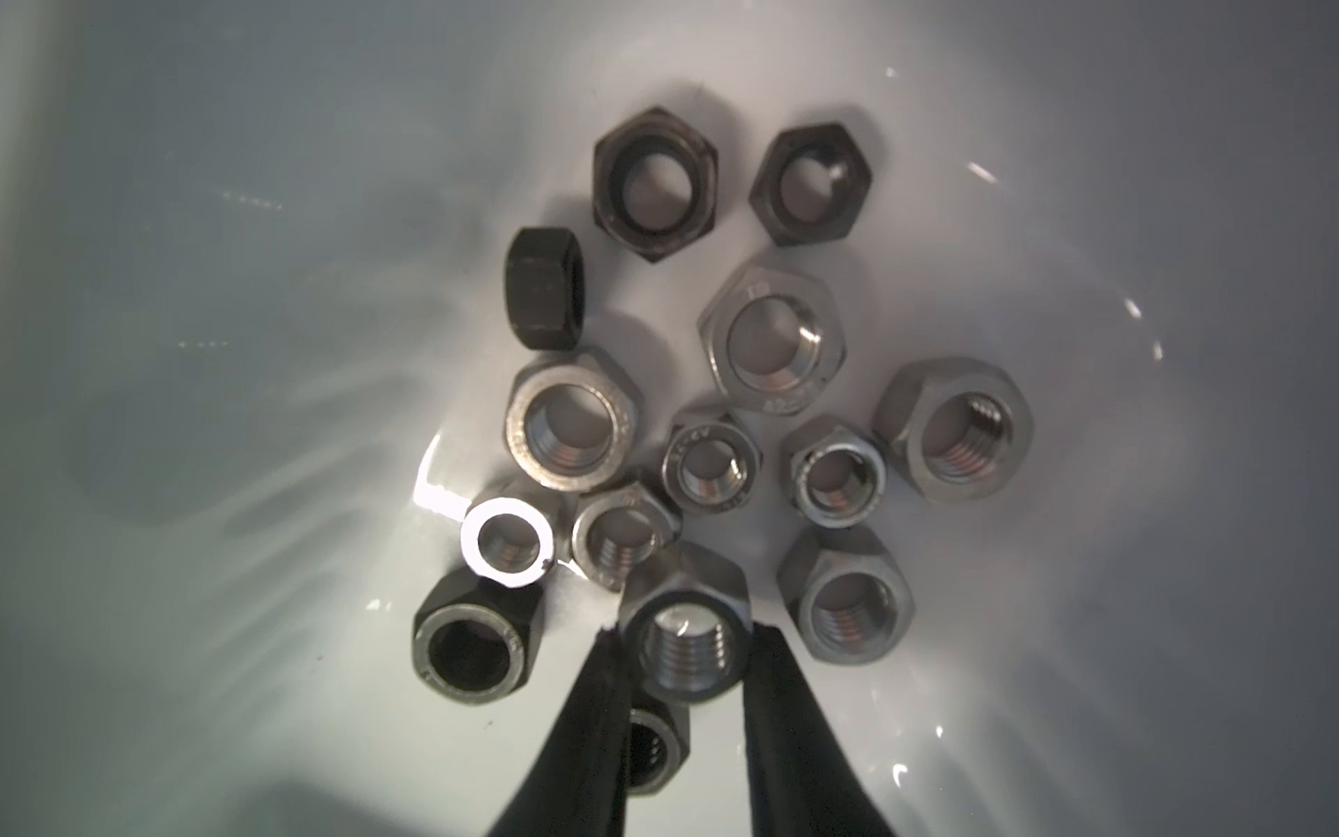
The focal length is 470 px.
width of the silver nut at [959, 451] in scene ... 3 cm
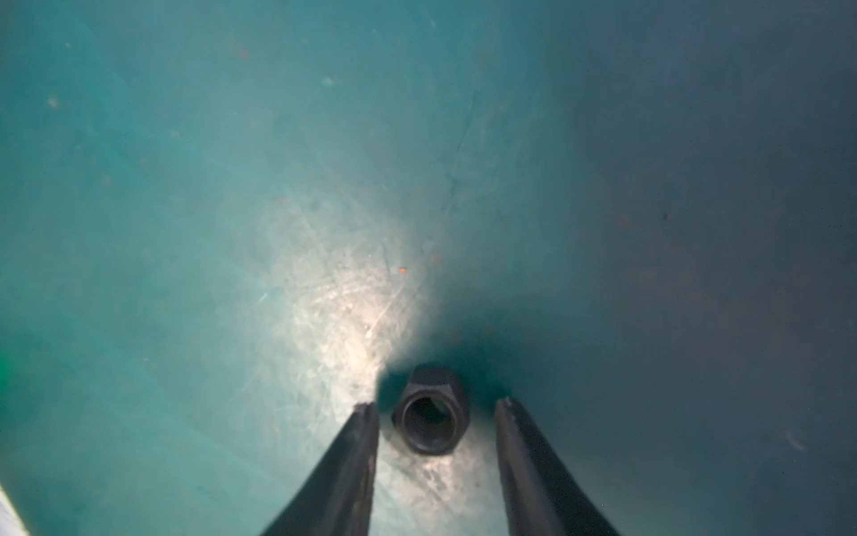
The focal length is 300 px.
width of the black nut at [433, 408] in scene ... 2 cm
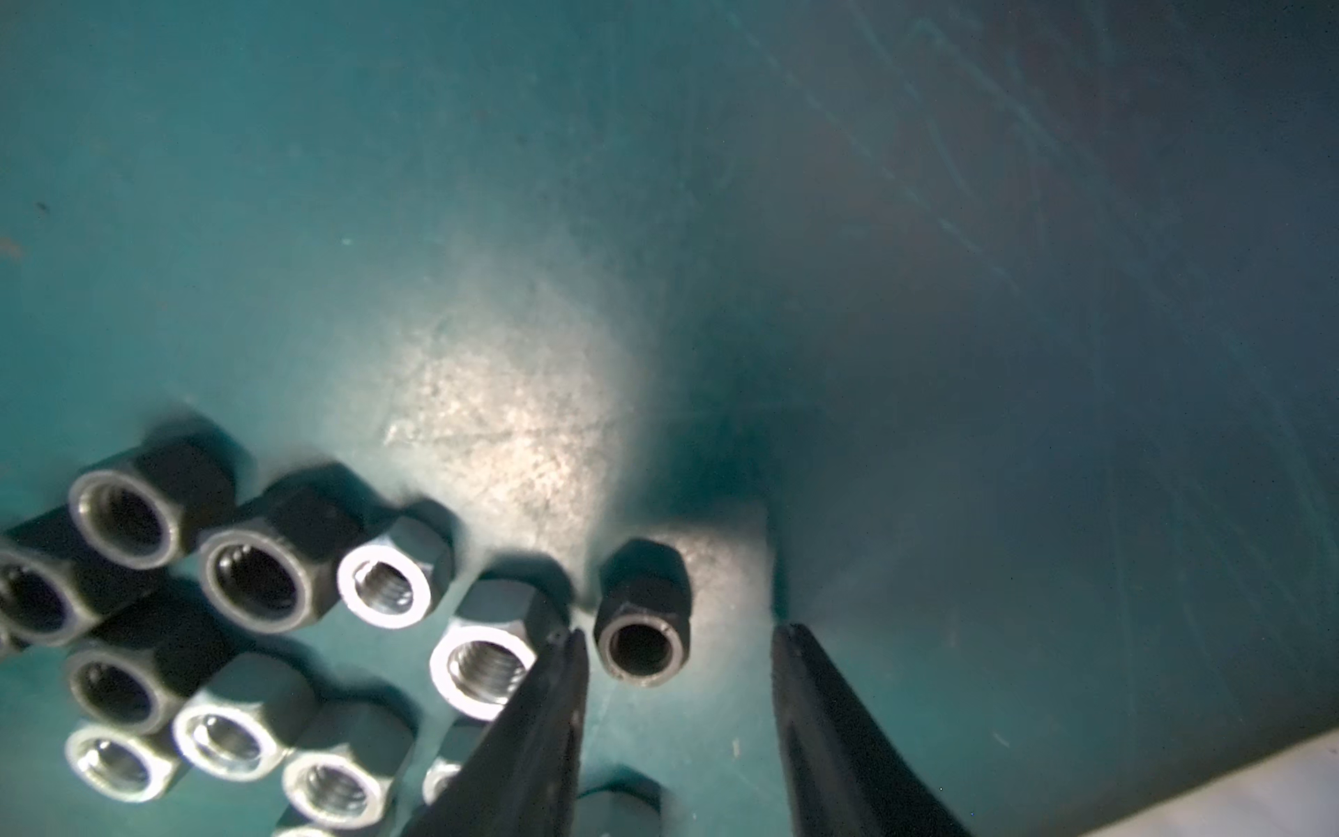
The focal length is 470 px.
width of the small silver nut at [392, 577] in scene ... 2 cm
